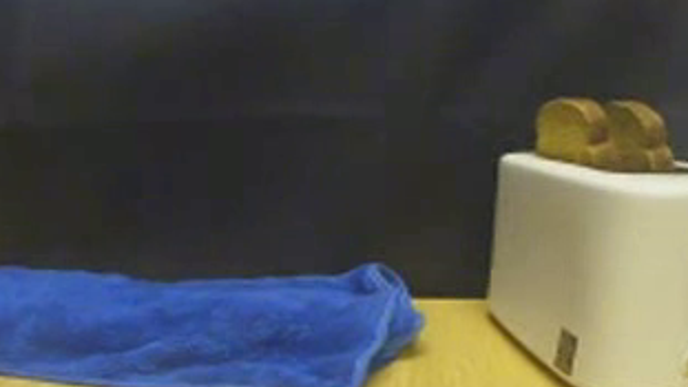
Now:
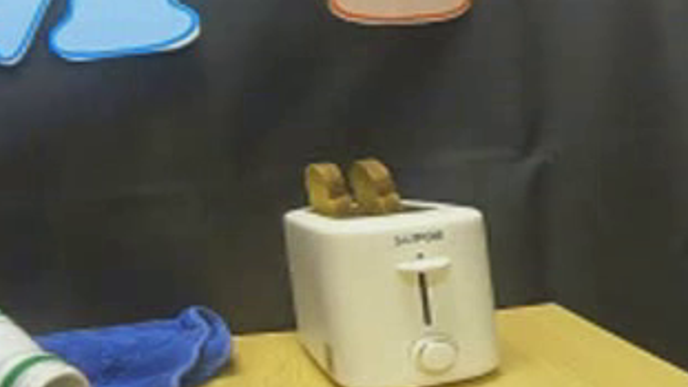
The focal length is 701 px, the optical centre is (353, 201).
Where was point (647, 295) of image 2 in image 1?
out of view
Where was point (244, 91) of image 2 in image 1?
[457, 7]
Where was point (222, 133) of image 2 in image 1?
[431, 54]
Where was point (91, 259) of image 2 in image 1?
[247, 191]
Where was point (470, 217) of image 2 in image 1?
out of view
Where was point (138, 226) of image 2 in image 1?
[311, 156]
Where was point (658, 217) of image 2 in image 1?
out of view
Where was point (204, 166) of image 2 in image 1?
[404, 92]
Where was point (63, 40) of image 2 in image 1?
out of view
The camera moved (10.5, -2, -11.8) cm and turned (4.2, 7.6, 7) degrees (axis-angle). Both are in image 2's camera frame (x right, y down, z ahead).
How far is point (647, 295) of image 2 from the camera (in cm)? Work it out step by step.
In image 1: out of view, so can't triangulate
Depth ≈ 65.9 cm
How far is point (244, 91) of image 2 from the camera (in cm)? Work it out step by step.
In image 1: (457, 7)
Lens distortion: too large to triangulate
Depth ≈ 68.6 cm
